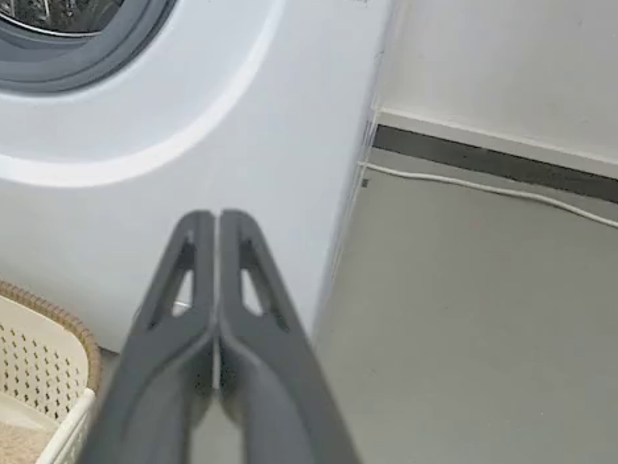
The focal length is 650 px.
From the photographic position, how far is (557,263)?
0.927 metres

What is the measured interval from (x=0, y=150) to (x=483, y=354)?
572 millimetres

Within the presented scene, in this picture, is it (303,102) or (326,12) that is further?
(303,102)

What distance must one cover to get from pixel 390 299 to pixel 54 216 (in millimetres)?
440

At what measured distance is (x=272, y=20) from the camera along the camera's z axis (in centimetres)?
39.9

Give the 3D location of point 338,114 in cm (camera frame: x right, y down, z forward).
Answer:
(1.8, -7.6, 42.4)

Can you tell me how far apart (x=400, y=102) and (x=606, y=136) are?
0.927ft

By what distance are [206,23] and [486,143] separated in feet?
2.197

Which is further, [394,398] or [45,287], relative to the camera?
[394,398]

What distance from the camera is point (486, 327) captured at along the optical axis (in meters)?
0.824

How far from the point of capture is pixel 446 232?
0.949 m

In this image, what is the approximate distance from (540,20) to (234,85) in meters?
0.593

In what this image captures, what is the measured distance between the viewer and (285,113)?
0.431m

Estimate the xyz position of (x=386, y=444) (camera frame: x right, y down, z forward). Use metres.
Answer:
(0.074, 0.212, 0.684)

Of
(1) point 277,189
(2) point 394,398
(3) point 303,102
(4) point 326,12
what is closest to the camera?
(4) point 326,12

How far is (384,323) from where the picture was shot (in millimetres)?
807

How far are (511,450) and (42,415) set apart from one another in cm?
47.0

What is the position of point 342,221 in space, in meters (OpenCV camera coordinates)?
(0.023, -0.008, 0.486)

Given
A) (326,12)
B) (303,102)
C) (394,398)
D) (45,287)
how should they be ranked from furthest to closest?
1. (394,398)
2. (45,287)
3. (303,102)
4. (326,12)

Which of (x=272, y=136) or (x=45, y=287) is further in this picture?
(x=45, y=287)

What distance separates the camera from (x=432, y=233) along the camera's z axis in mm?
940

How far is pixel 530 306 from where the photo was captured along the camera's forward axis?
0.863 metres

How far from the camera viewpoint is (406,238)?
3.032 feet
